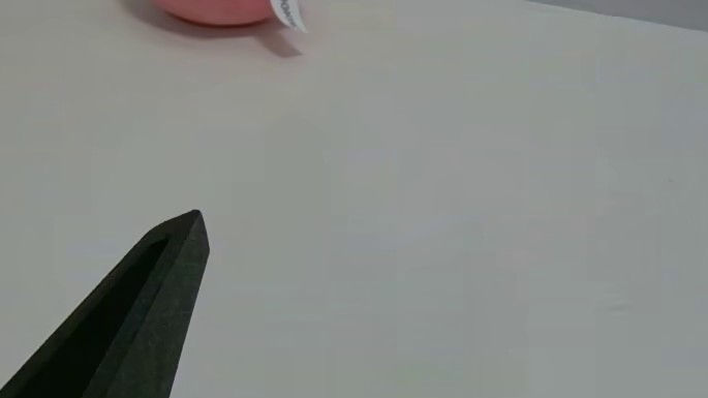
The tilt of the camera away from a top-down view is 56°.
